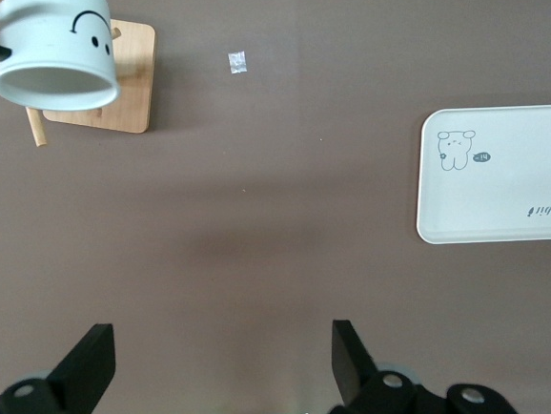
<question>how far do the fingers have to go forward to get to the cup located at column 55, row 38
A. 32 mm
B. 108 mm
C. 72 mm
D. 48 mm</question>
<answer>B</answer>
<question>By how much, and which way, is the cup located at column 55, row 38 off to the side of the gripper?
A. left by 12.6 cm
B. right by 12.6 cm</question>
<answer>A</answer>
